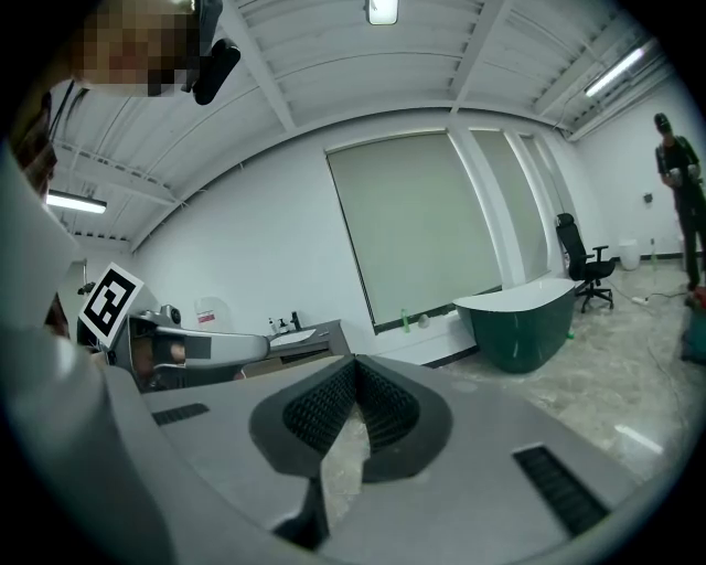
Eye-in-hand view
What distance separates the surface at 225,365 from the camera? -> 4.6 in
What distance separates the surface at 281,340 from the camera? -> 50.5 in
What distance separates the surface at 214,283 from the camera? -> 65.1 in
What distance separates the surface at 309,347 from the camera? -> 41.5 in
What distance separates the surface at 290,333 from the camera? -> 56.9 in
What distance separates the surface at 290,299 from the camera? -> 61.8 in
